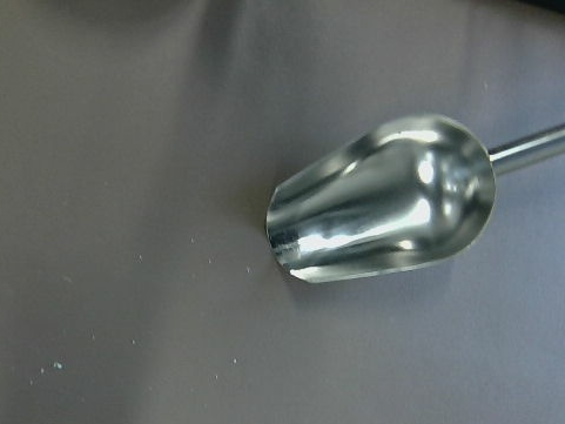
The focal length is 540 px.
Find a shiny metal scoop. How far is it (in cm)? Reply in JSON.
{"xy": [403, 197], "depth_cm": 36.1}
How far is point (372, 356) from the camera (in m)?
0.378
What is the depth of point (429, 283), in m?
0.386
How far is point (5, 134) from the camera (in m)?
0.376
